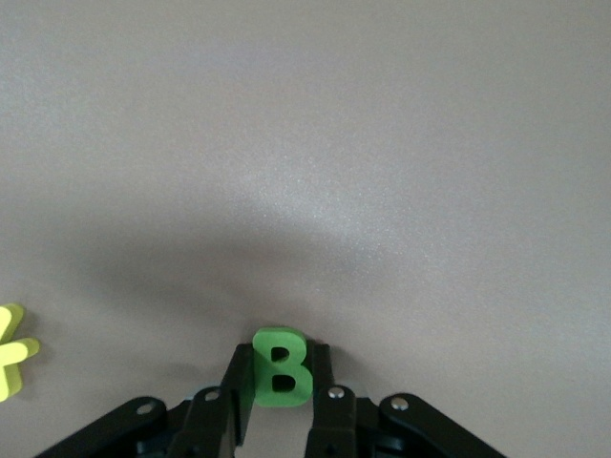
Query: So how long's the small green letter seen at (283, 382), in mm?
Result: 31 mm
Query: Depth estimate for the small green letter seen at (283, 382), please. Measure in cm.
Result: 14.7 cm
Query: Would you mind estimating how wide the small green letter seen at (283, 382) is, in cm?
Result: 1.9 cm
